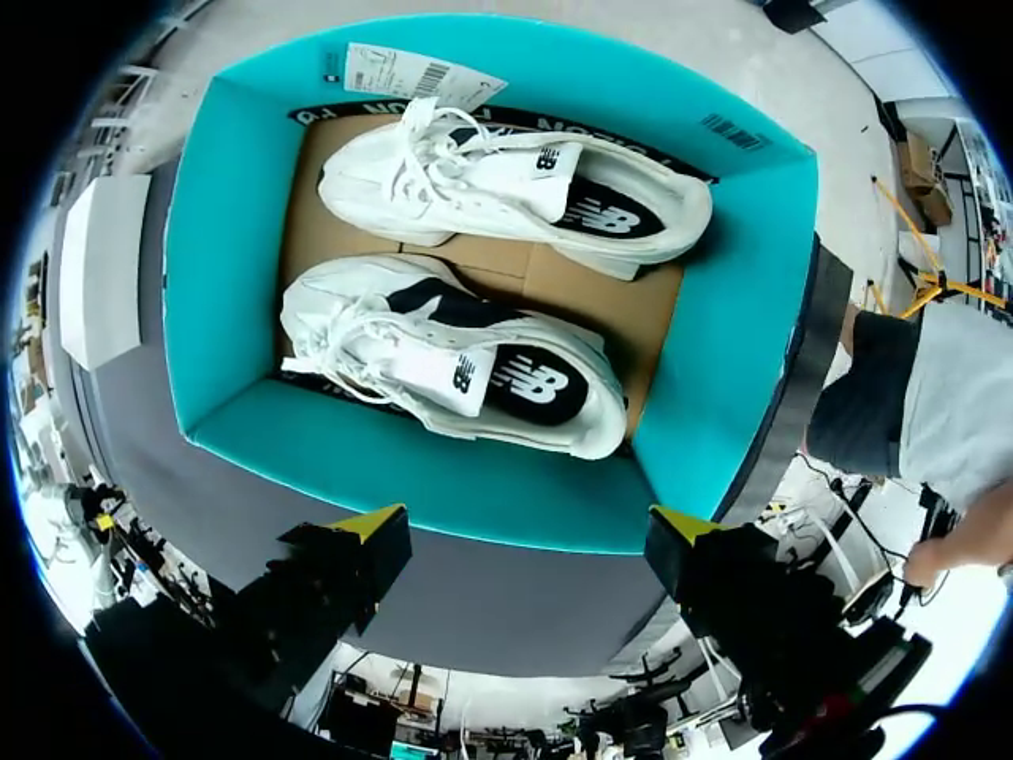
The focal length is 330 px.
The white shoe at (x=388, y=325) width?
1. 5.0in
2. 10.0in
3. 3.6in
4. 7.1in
3
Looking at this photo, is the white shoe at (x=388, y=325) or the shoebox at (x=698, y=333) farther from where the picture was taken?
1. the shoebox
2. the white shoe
1
